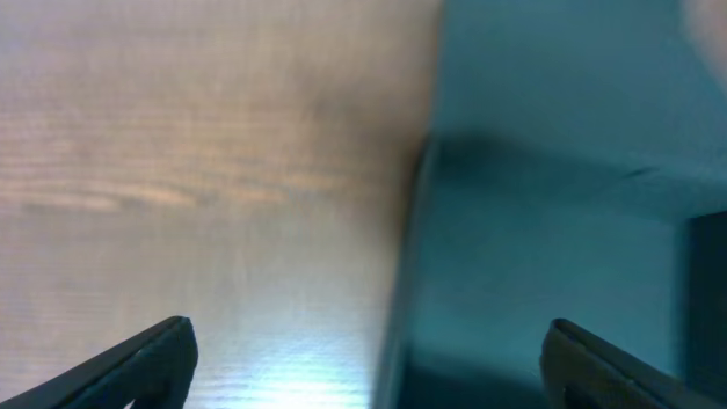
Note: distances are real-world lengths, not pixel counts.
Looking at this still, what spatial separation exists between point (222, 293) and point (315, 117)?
152 millimetres

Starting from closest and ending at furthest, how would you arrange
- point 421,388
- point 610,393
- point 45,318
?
point 610,393 → point 421,388 → point 45,318

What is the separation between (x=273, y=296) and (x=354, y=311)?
6.0 centimetres

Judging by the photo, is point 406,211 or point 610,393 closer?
point 610,393

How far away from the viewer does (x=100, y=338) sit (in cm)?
27.2

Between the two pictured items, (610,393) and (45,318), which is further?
(45,318)

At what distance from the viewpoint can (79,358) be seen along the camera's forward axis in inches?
10.61

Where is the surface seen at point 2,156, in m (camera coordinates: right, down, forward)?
(-0.294, -0.039, 0.305)

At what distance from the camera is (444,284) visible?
0.271m

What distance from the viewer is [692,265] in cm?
26.2

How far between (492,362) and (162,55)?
35.6 centimetres

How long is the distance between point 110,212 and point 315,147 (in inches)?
6.59

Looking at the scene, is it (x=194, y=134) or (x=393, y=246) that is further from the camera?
(x=194, y=134)

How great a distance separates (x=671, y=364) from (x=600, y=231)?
9.9 cm

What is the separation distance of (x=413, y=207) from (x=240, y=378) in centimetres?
17.3

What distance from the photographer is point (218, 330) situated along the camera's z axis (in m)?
0.270

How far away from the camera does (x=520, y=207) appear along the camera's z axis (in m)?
0.280

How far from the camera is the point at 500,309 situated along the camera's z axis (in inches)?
10.44

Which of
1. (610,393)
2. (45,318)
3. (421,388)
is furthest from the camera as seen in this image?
(45,318)

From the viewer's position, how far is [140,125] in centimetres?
30.6

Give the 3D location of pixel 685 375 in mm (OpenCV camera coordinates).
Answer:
(218, 116, 251)

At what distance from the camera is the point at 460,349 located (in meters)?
0.261

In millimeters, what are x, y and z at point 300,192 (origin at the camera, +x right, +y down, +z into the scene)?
(-48, -9, 289)
